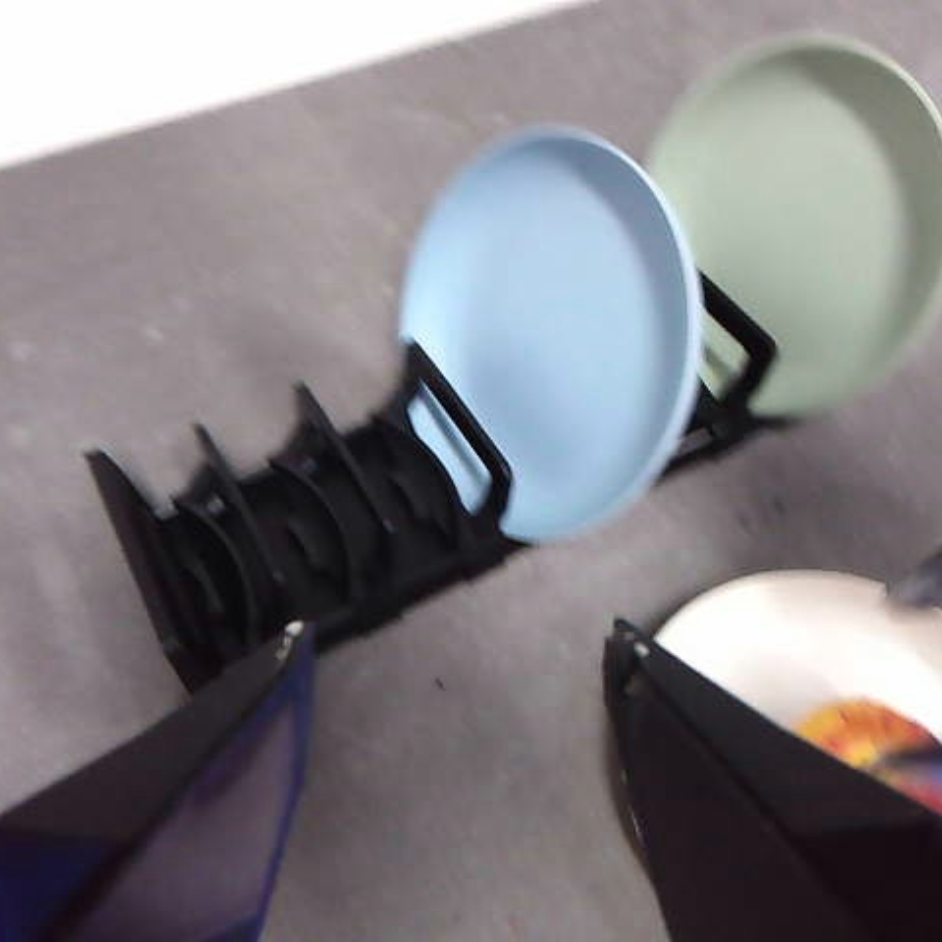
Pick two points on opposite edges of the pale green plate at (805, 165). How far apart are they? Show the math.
Actual span: about 18.6 cm
Edge pixels: (753, 48), (893, 366)
Span in pixels = sqrt((893 - 753)^2 + (366 - 48)^2) = 347 px
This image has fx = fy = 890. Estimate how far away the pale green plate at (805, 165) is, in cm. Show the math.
Depth = focal length * actual span / span in pixels = 890 * 18.6 / 347 = 47.7 cm
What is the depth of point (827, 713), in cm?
37.8
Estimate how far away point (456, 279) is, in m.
0.497
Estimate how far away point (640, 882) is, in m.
0.393
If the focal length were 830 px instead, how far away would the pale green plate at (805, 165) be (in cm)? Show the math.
Depth = focal length * actual span / span in pixels = 830 * 18.6 / 347 = 44.5 cm
